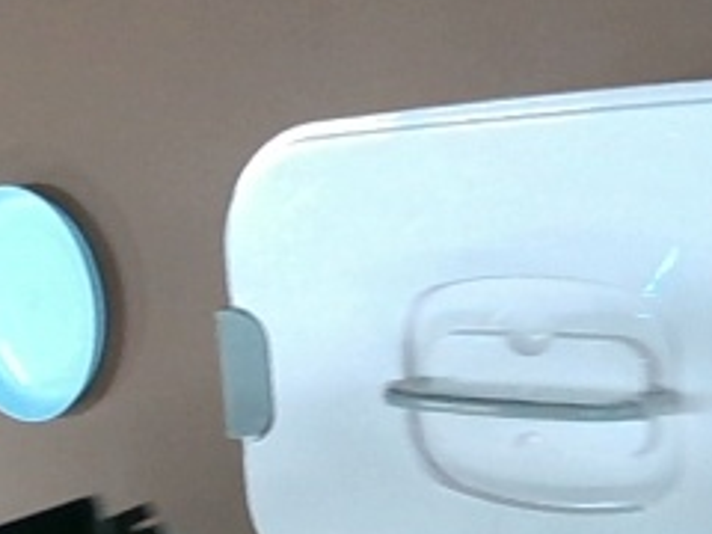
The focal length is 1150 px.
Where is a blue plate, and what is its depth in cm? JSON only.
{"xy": [22, 283], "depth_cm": 90.2}
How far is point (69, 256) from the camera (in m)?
0.860
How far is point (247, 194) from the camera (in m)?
0.550
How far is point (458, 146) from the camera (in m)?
0.480
